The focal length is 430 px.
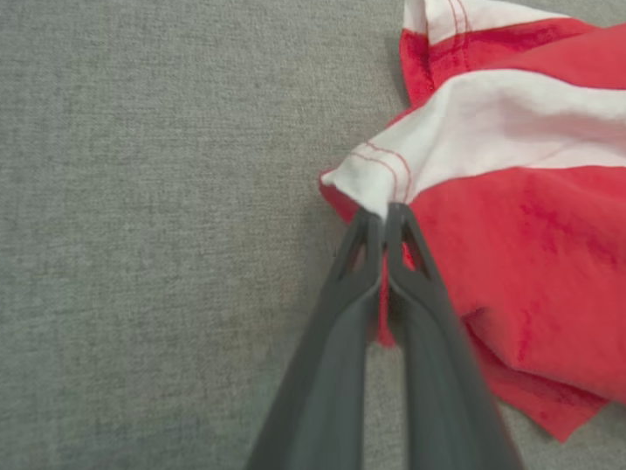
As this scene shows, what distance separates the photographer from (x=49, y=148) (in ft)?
0.450

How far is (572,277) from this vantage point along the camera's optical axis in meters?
0.130

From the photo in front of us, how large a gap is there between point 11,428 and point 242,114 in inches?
4.33

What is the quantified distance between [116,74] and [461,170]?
12.1cm

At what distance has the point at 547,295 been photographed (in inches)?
5.12

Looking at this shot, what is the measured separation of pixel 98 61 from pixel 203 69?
35mm

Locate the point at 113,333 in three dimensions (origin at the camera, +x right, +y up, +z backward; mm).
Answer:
(-54, -27, -126)

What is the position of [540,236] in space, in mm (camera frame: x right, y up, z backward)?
(75, -1, -134)

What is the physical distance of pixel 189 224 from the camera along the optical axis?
0.454 ft

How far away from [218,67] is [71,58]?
4.8cm

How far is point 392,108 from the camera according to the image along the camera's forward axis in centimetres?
16.9

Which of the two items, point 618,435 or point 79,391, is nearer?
point 79,391

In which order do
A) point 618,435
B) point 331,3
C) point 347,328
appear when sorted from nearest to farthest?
point 347,328 → point 618,435 → point 331,3

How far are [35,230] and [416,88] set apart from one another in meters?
0.139

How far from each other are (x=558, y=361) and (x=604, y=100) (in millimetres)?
93

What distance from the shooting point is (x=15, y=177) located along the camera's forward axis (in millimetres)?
133

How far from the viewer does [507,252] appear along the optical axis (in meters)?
0.134

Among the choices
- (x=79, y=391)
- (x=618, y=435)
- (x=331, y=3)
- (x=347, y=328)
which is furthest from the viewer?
(x=331, y=3)

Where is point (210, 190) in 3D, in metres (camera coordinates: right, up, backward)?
(-0.033, 0.015, -0.143)

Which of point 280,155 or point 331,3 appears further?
point 331,3

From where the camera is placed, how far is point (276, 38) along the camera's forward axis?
168mm

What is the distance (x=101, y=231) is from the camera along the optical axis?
0.133 meters
